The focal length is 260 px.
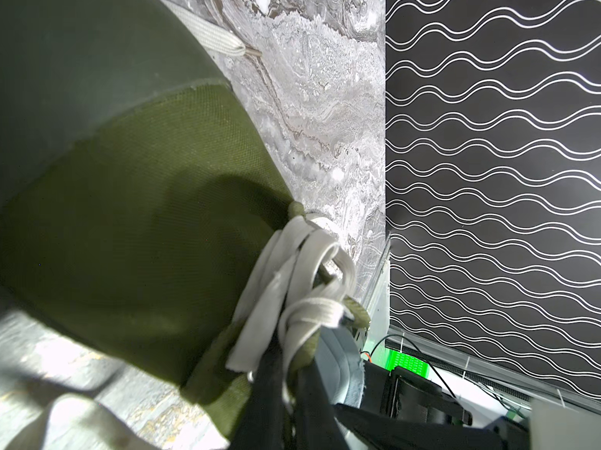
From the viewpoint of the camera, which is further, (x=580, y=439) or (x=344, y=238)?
(x=344, y=238)

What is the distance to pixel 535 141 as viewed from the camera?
38.6cm

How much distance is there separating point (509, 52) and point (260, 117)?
39.6 cm

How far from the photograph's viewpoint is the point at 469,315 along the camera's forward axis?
0.59 m

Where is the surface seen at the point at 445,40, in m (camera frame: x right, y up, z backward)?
(0.216, 0.261, -0.382)

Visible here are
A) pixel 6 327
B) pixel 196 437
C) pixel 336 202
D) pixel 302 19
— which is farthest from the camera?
pixel 336 202

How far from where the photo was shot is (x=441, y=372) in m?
0.67

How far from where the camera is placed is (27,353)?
87 millimetres

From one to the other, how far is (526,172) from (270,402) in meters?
0.51

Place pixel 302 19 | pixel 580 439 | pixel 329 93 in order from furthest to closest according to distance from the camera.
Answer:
1. pixel 329 93
2. pixel 302 19
3. pixel 580 439

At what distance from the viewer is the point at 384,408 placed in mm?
345

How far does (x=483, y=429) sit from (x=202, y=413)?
0.578ft

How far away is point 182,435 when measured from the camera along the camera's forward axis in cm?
15.5

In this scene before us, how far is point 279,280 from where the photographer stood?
94mm

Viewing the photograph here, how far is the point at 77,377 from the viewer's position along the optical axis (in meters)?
0.10

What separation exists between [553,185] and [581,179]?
0.094ft

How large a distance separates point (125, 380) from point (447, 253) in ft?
1.87

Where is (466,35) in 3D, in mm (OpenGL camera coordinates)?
(239, 256, -367)

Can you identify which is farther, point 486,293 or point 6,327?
point 486,293

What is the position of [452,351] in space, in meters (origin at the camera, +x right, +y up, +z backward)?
(0.370, -0.287, -0.659)

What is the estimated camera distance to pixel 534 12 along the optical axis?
1.069 feet

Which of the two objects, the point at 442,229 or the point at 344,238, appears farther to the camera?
the point at 442,229

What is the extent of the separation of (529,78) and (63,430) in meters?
0.55
